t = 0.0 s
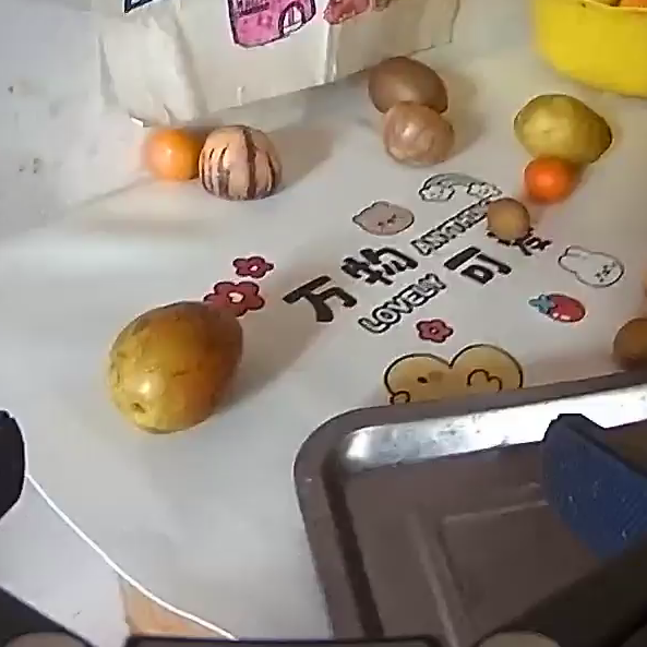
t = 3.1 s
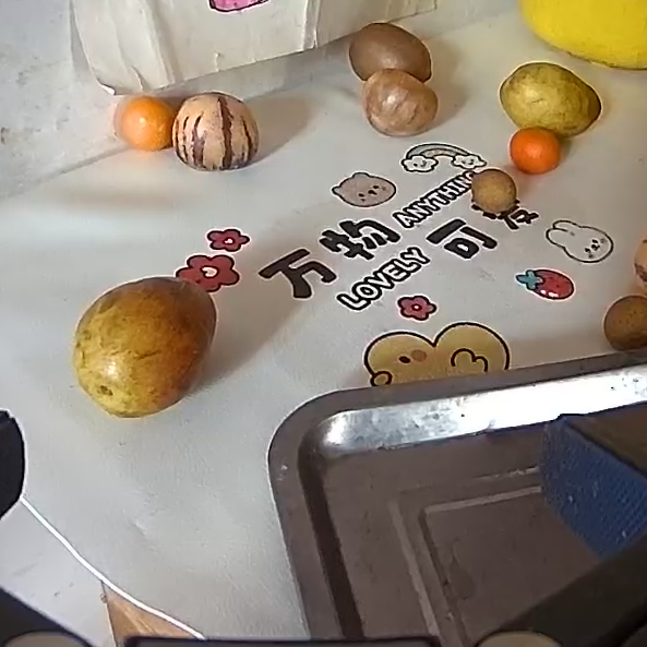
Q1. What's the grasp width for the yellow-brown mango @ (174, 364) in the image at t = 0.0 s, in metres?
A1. Best guess: 0.056 metres.

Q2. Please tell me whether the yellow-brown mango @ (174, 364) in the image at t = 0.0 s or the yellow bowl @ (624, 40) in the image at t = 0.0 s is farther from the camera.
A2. The more distant is the yellow bowl.

